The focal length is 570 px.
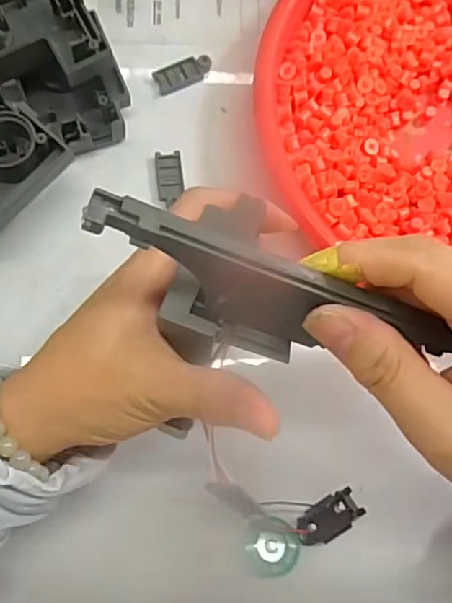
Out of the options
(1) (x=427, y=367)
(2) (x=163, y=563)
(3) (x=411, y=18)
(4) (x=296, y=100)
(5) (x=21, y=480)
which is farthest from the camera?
(3) (x=411, y=18)

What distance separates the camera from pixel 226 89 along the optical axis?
0.351m

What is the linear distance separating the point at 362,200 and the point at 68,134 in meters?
0.167

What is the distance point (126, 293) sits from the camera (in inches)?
8.28

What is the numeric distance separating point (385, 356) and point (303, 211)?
0.147m

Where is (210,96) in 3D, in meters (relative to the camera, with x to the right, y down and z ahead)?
(-0.010, -0.123, 0.350)

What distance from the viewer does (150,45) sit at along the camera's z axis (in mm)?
356

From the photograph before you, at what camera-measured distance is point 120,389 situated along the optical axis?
0.666 ft

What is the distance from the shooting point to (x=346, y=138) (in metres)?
0.330

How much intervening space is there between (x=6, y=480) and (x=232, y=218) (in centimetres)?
12.6

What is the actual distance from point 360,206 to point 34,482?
0.712ft

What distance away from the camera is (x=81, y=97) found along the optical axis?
34.5cm

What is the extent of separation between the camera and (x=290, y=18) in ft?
1.098

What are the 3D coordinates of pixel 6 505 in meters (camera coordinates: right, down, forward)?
(-0.087, 0.081, 0.219)

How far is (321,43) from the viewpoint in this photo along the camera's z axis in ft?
1.117

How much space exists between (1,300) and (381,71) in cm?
25.3

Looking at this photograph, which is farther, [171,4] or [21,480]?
[171,4]

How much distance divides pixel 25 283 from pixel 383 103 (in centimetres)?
22.9

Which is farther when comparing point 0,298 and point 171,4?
point 171,4

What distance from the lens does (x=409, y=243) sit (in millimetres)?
174

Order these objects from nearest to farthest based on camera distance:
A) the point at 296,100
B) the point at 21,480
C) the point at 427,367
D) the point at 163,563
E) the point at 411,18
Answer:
the point at 427,367
the point at 21,480
the point at 163,563
the point at 296,100
the point at 411,18

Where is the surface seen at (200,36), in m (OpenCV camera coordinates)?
(-0.016, -0.165, 0.363)

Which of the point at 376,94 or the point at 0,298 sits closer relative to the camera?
the point at 0,298
